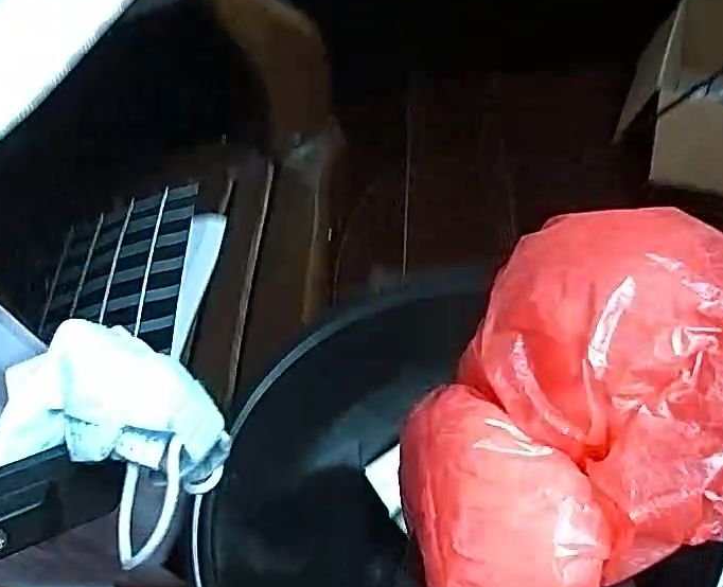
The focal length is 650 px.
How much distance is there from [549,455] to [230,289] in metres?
0.525

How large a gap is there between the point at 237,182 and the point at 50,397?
600 mm

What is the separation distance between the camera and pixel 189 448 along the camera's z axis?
0.387 feet

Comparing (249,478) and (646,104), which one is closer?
(249,478)

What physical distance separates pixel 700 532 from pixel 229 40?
2.042ft

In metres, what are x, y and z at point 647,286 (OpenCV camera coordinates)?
(0.046, -0.002, 0.098)

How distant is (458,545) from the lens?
89 mm

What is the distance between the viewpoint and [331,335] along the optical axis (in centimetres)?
32.4

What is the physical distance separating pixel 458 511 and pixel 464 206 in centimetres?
63.0

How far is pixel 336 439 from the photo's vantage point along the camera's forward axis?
37.4cm

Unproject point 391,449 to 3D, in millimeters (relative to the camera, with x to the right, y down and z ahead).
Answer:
(17, 96, 394)

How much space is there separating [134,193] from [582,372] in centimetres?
73.9

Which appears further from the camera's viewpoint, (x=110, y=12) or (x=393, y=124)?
(x=393, y=124)

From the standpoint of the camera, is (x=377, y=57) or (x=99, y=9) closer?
(x=99, y=9)

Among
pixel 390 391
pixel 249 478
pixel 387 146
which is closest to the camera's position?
pixel 249 478

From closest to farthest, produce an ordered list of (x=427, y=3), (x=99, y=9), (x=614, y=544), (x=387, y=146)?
(x=614, y=544) → (x=99, y=9) → (x=387, y=146) → (x=427, y=3)

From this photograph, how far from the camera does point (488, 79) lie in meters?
0.857

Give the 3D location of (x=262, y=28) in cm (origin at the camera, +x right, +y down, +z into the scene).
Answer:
(-10.7, -26.1, 60.6)

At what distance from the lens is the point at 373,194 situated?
0.755 meters

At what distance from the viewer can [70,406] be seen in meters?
0.118

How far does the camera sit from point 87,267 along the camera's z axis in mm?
683

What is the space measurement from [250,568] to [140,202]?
0.538 m

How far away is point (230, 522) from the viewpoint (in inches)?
11.37
